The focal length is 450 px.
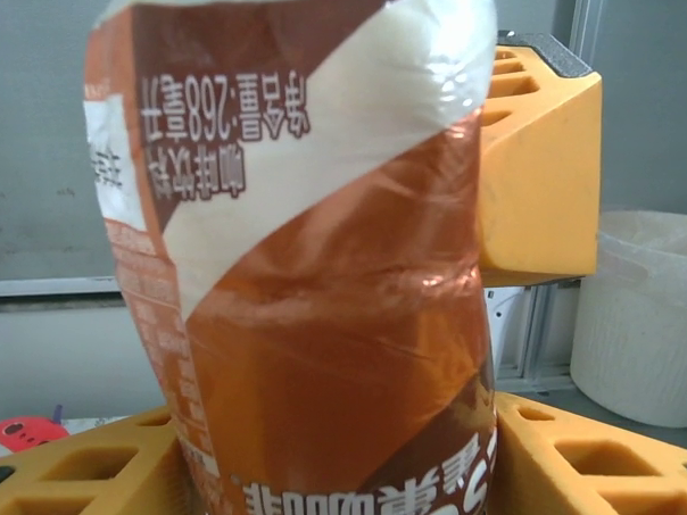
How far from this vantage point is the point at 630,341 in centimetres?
69.6

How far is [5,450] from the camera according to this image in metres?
0.560

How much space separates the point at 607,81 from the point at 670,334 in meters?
0.424

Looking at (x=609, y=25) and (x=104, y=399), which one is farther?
(x=104, y=399)

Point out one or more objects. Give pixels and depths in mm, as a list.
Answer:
- white tub (647, 320): 672 mm

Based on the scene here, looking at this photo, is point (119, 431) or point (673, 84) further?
point (673, 84)

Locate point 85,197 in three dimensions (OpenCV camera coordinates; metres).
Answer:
(-0.429, -0.100, 0.731)

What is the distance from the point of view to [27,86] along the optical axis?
2.171 feet

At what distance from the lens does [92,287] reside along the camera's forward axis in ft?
2.574

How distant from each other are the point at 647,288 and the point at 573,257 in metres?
0.720

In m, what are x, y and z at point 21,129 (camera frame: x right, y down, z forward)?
(-0.505, -0.201, 0.682)

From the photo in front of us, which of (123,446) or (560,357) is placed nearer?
(123,446)

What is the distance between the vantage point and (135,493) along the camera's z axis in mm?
61

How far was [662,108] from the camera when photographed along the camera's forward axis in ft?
2.568

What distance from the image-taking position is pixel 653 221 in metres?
0.802

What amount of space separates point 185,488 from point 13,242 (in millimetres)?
858

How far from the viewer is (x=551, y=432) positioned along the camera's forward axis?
0.073 meters
